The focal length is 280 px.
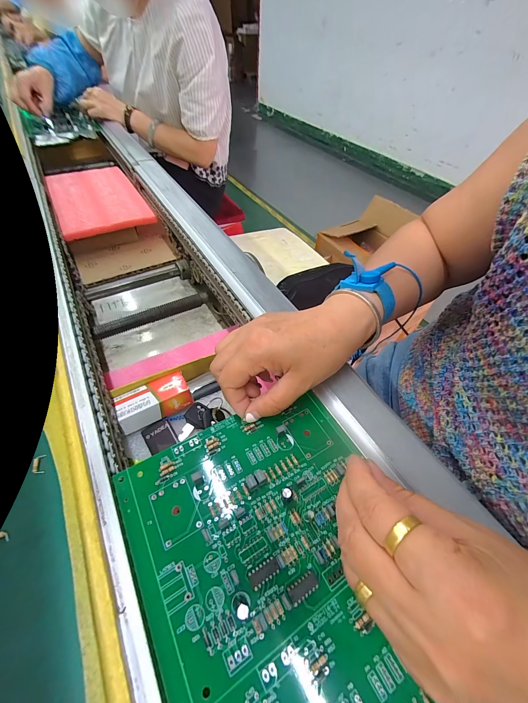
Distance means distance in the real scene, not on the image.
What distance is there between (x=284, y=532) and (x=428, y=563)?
100 millimetres

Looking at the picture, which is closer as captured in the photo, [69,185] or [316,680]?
[316,680]

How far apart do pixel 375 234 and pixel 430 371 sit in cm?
115.4

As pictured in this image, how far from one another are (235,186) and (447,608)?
2.61 metres

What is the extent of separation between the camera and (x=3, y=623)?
0.461ft

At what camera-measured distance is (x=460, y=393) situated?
255mm

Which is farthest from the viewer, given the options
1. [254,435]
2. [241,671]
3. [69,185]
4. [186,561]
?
[69,185]

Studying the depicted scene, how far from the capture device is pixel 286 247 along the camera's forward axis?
805mm

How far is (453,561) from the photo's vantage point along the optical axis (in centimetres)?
9.9

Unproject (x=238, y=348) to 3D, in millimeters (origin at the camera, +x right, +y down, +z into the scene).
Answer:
(-19, -2, 207)

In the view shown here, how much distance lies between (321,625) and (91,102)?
3.417 feet

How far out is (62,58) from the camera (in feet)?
2.36

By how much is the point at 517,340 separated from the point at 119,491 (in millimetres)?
299

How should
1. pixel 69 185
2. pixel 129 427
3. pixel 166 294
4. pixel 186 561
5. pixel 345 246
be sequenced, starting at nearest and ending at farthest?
pixel 186 561 → pixel 129 427 → pixel 166 294 → pixel 69 185 → pixel 345 246

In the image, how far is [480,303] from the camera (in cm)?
22.7

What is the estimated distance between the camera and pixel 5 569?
0.15 metres

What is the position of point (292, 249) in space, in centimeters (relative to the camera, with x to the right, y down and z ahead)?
(8.3, -29.6, 79.9)

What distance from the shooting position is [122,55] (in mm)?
693

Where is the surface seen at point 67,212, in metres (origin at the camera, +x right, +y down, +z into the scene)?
(-0.366, -0.259, 0.513)

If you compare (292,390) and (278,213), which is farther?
(278,213)

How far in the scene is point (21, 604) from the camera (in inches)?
5.76

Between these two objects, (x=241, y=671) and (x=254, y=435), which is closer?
(x=241, y=671)

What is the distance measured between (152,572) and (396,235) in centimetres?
36.5
